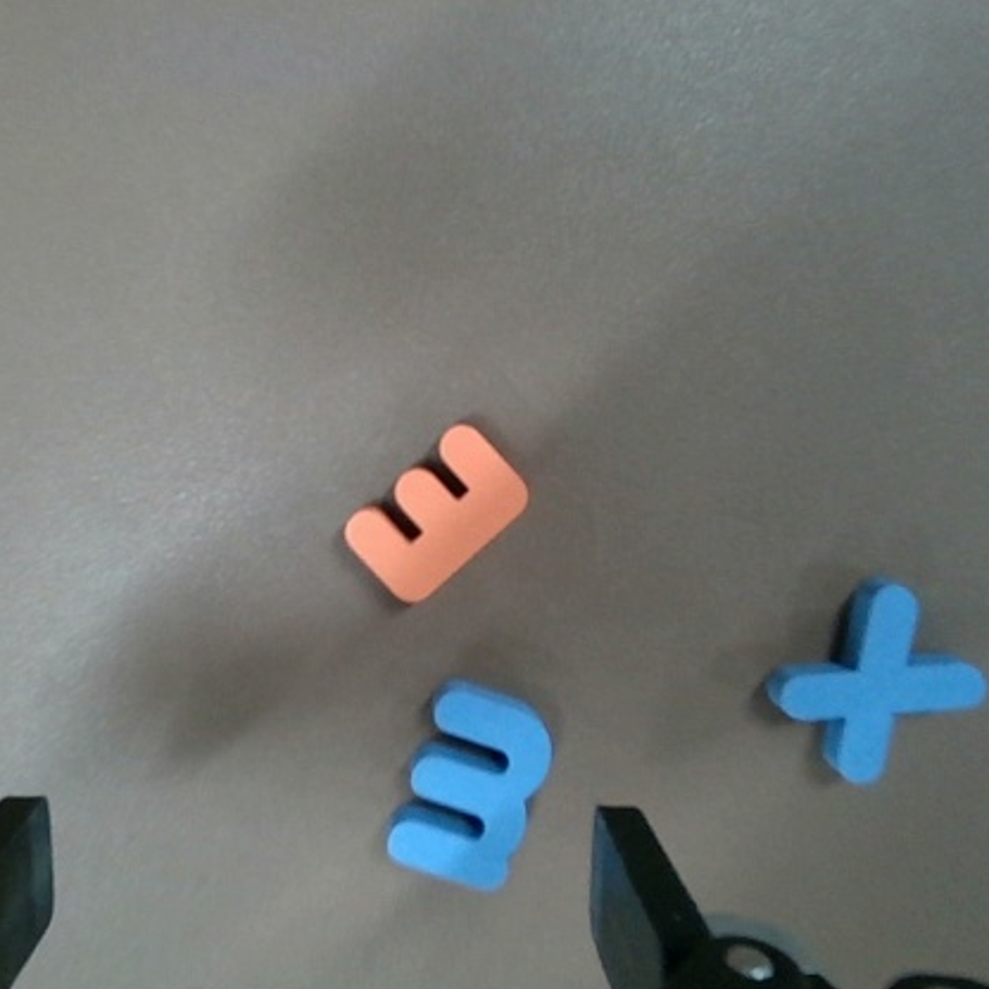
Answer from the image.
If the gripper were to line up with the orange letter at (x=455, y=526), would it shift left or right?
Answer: right
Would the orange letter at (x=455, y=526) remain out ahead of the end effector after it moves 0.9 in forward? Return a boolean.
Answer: false
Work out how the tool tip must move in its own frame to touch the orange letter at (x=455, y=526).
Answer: right by 0.9 in; up by 2.2 in; forward by 0.5 in
